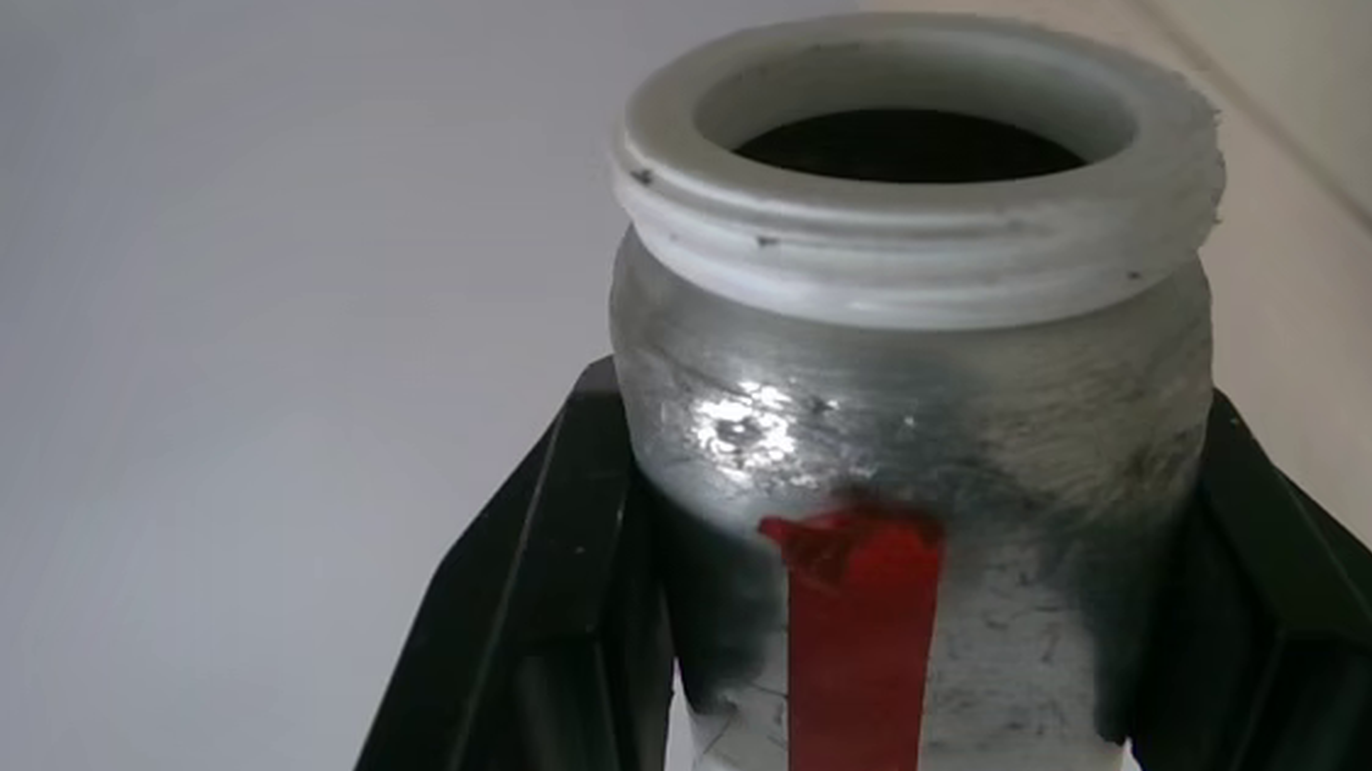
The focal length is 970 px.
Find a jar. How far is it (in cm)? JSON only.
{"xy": [914, 298], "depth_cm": 5.5}
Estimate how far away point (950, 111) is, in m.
0.072
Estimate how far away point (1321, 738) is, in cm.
6.2
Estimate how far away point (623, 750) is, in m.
0.066
